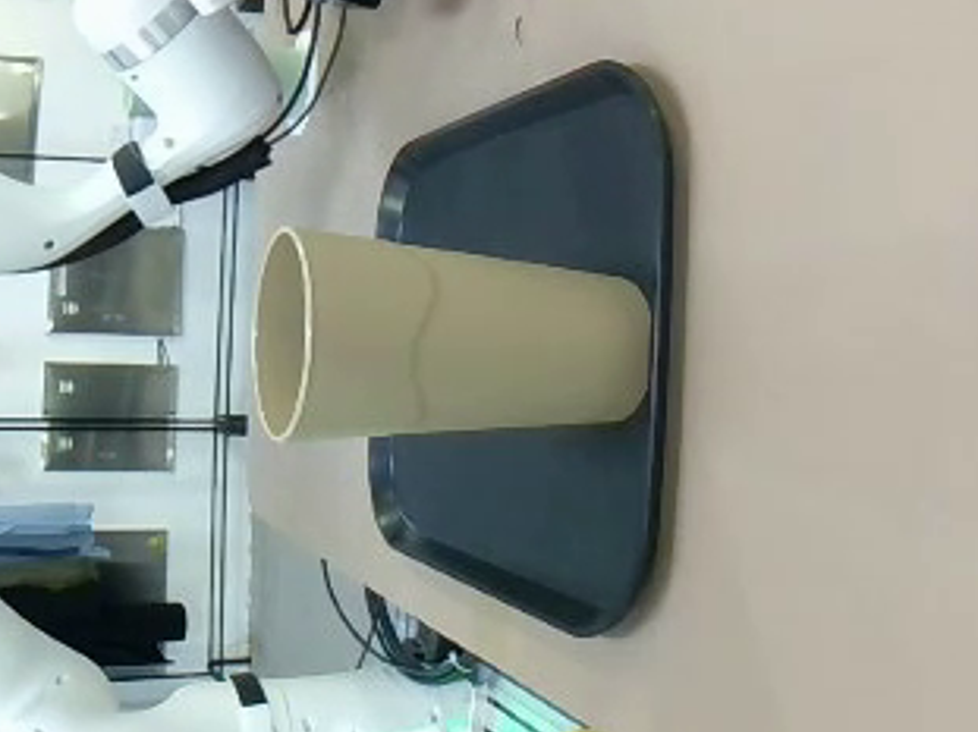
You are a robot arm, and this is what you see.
Input: So how far away from us is the tan cup at (385, 340) in this picture? Tell me briefly.
Output: The camera is 42.7 cm from the tan cup at (385, 340).
Input: Would a 10 cm slot accommodate the tan cup at (385, 340) widthwise? Write 1 for yes and 0 for no.
Output: 1
Input: Length of the tan cup at (385, 340)? Tell me briefly.
Output: I'd guess 16.9 cm.
